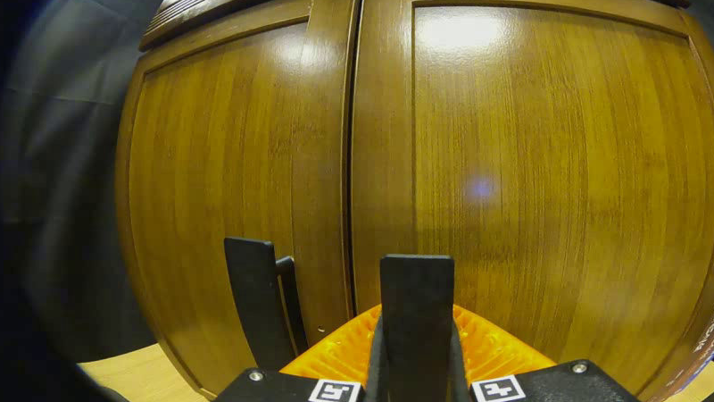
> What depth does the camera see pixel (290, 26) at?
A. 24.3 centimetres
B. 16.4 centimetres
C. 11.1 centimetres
B
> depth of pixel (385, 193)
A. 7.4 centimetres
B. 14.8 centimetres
B
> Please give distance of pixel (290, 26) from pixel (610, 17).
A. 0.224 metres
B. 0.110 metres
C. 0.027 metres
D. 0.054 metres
A
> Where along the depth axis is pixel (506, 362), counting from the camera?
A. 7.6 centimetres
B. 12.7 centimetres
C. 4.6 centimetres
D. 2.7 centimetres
A
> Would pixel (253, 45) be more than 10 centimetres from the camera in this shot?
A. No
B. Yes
B
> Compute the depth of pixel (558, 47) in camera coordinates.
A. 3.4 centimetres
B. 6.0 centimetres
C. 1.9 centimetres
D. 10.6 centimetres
D
